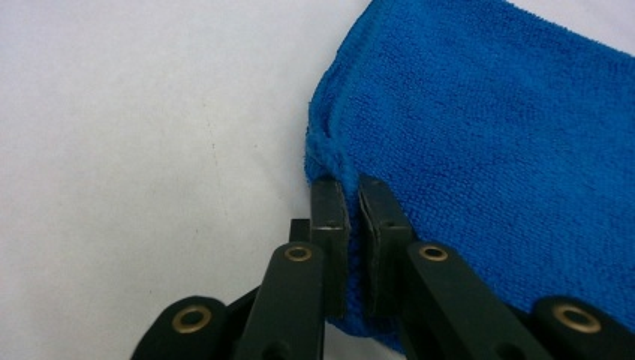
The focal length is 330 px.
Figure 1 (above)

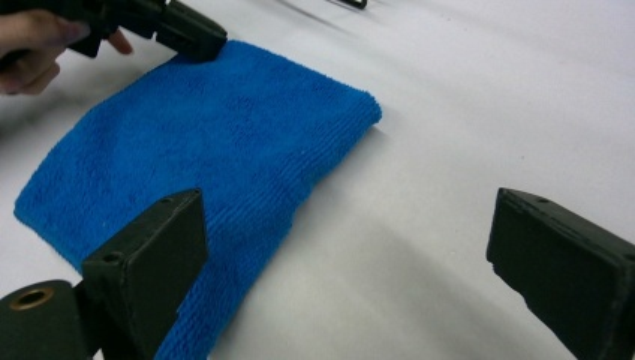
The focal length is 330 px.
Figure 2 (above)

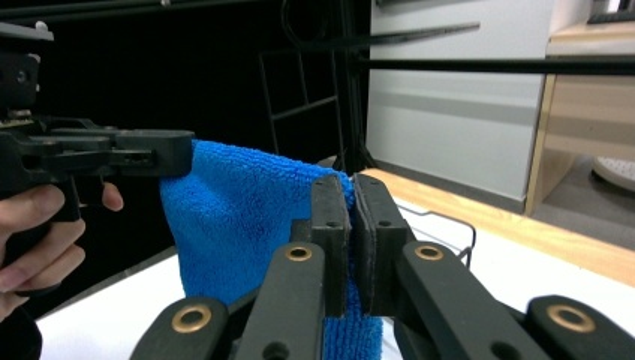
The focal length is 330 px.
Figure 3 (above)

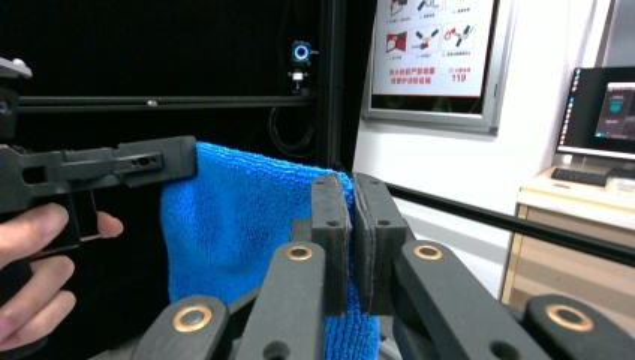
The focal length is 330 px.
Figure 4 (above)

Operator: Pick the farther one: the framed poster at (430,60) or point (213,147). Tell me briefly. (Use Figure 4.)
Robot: It's the framed poster at (430,60).
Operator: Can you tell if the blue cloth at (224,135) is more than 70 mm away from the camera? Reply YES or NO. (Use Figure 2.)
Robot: YES
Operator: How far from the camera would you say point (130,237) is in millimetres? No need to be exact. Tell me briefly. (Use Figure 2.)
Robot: Looks like 66 mm.
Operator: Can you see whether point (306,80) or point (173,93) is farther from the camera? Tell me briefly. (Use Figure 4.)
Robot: Point (306,80) is the more distant one.
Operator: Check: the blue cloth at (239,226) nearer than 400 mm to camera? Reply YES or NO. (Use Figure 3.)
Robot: YES
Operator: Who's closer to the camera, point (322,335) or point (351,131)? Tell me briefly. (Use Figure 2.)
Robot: Point (322,335) is the nearer one.
